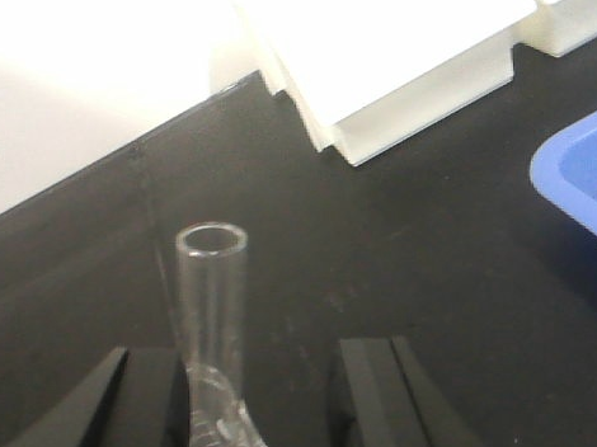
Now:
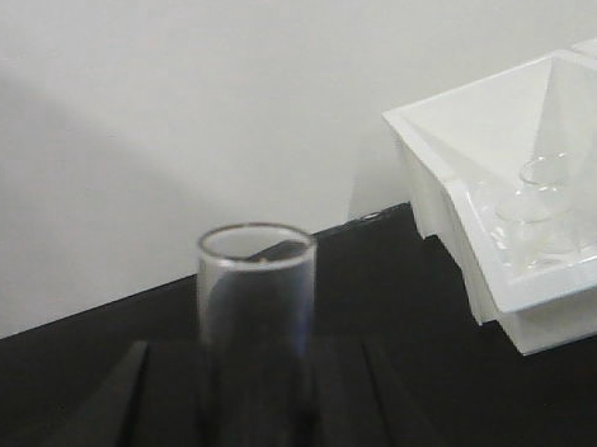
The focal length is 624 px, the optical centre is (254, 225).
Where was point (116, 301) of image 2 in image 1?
[2, 214]
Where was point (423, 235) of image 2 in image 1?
[273, 92]
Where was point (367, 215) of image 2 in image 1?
[226, 87]
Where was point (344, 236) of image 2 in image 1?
[209, 110]
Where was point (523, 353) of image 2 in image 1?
[355, 165]
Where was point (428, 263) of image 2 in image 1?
[279, 114]
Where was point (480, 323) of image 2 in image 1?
[320, 150]
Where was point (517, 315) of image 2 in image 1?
[342, 131]
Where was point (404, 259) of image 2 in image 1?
[259, 117]
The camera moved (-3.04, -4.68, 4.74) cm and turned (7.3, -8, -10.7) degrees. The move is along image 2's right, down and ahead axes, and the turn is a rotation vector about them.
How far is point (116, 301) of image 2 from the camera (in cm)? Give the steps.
Match in image 1: (2, 214)
Lens distortion: small
With the camera's turn undone = (2, 214) rotated by (-7.3, 8, 10.7) degrees = (97, 255)
Shift in y = 255 − 301 = -46 px
Pixels from centre = 255 − 225 = 30 px
Depth = (focal length × move down − pixels from centre × move ahead) ÷ shift = (624 × (-4.68) − 30 × 4.74) ÷ (-46) = (-2920.32 − 142.2) ÷ (-46) = -3062.52 ÷ (-46) = 66.6 cm
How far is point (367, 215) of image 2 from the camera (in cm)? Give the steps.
Match in image 1: (226, 87)
Lens distortion: small
With the camera's turn undone = (226, 87) rotated by (-7.3, 8, 10.7) degrees = (331, 173)
Shift in y = 173 − 215 = -42 px
Pixels from centre = 173 − 225 = -52 px
Depth = (focal length × move down − pixels from centre × move ahead) ÷ shift = (624 × (-4.68) − (-52) × 4.74) ÷ (-42) = (-2920.32 − (-246.48)) ÷ (-42) = -2673.84 ÷ (-42) = 63.7 cm
